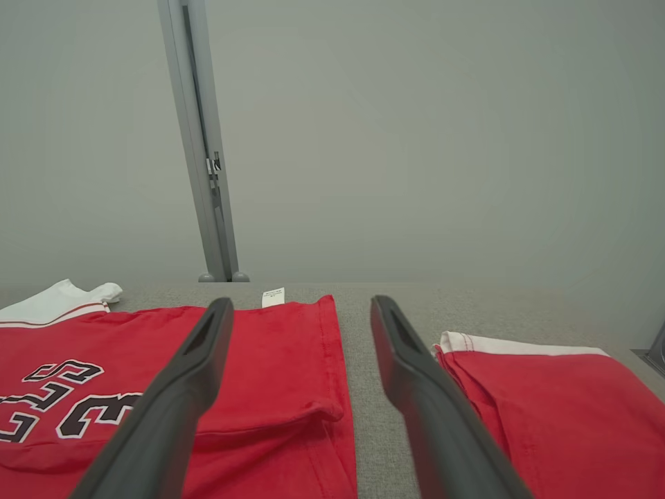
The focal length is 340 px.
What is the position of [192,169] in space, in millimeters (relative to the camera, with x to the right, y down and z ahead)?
(-284, -163, 680)

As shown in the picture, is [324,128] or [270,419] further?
[324,128]

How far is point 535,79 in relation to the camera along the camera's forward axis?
0.62 m

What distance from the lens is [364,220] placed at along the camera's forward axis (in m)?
0.72

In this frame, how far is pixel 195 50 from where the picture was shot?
1.992ft

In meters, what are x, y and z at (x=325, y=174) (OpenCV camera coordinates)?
(-0.017, -0.146, 0.688)

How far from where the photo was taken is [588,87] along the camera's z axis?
618 mm

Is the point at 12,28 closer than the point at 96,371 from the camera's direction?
No

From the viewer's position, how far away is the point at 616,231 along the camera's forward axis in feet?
2.35

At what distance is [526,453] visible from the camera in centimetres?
18.2

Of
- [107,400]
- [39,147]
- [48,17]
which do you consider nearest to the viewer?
[107,400]

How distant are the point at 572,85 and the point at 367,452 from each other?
26.77 inches

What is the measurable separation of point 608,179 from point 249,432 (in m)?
0.77

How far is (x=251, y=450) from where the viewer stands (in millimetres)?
203

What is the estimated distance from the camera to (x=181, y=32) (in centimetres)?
59.3

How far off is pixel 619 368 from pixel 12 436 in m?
0.44

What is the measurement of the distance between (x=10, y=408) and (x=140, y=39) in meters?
0.62

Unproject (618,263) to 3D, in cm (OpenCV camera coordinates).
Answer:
(58.1, 3.0, 74.1)

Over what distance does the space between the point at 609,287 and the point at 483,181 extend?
1.237 feet

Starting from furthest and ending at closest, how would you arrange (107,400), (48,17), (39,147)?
(39,147) → (48,17) → (107,400)

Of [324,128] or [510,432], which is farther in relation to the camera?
[324,128]

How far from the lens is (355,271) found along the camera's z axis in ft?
2.53

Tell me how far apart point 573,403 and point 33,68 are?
0.92 metres
